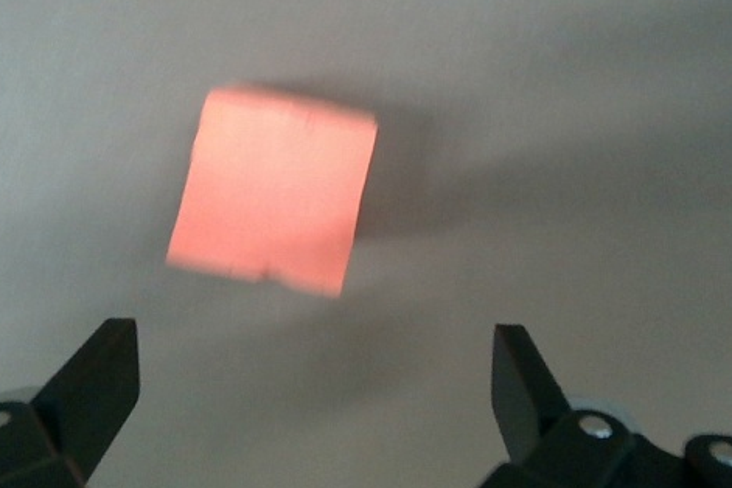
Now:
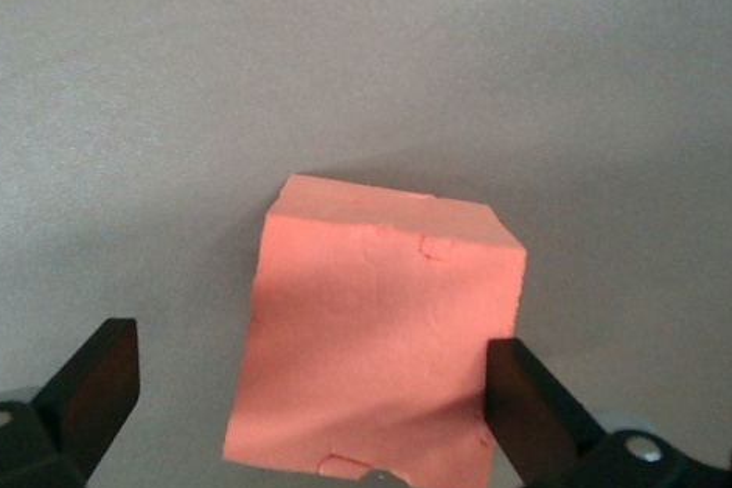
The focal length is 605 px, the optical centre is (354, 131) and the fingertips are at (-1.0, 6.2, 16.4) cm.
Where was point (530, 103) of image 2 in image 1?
[407, 41]
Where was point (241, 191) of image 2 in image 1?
[189, 95]
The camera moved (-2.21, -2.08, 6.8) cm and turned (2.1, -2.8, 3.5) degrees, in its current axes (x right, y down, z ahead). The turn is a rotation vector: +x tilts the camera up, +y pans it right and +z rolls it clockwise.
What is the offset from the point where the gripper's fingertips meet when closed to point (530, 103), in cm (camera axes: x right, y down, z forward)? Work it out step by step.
In image 1: (407, 41)
Lens distortion: small
Corrected for the turn = (407, 41) rotated by (-2.1, 2.8, -3.5) degrees = (432, 59)
Shift in x = 432 − 530 = -98 px
Pixels from centre = 432 − 354 = 78 px
Depth = (focal length × move right − pixels from centre × move ahead) ÷ shift = (605 × (-2.21) − 78 × 6.8) ÷ (-98) = (-1337.05 − 530.4) ÷ (-98) = -1867.45 ÷ (-98) = 19.1 cm
Right of the camera = (x − centre x) × depth ÷ focal length = (530 − 354) × 19.1 ÷ 605 = 5.6 cm
Down from the camera = (y − centre y) × depth ÷ focal length = (103 − 131) × 19.1 ÷ 605 = -0.9 cm
Offset = (right, down, depth) − fingertips = (5.6, -0.9, 19.1) − (-1.0, 6.2, 16.4) = (6.6, -7.1, 2.7) cm
Between the fingers? no
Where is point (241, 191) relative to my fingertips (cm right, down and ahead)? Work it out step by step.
In image 1: (189, 95)
Lens distortion: small
Corrected for the turn = (189, 95) rotated by (-2.1, 2.8, -3.5) degrees = (219, 127)
Shift in y = 127 − 191 = -64 px
Pixels from centre = 127 − 131 = -4 px
Depth = (focal length × move down − pixels from centre × move ahead) ÷ shift = (605 × (-2.08) − (-4) × 6.8) ÷ (-64) = (-1258.4 − (-27.2)) ÷ (-64) = -1231.2 ÷ (-64) = 19.2 cm
Right of the camera = (x − centre x) × depth ÷ focal length = (241 − 354) × 19.2 ÷ 605 = -3.6 cm
Down from the camera = (y − centre y) × depth ÷ focal length = (191 − 131) × 19.2 ÷ 605 = 1.9 cm
Offset = (right, down, depth) − fingertips = (-3.6, 1.9, 19.2) − (-1.0, 6.2, 16.4) = (-2.6, -4.3, 2.8) cm
Between the fingers? no
